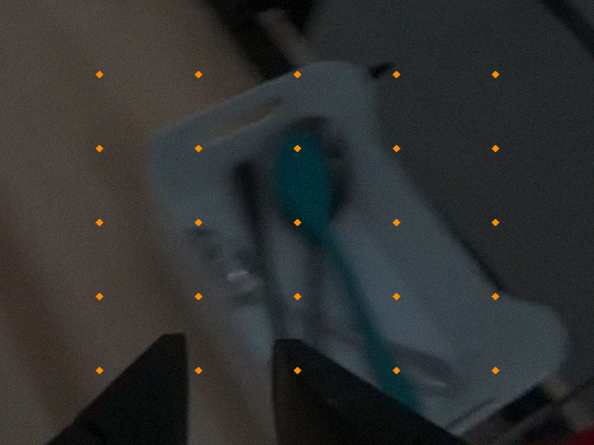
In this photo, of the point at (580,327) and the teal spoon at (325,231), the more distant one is the point at (580,327).
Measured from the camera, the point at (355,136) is 0.41 m away.
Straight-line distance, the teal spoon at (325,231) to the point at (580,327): 1.30 m.
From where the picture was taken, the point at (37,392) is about 0.34 m away.
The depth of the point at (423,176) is 1.63 m.
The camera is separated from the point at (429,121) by 1.71 m.
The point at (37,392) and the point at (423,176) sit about 1.37 m from each other.
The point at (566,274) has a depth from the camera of 1.60 m.
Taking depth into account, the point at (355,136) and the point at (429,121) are 1.35 m apart.
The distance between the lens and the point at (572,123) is 1.82 m.
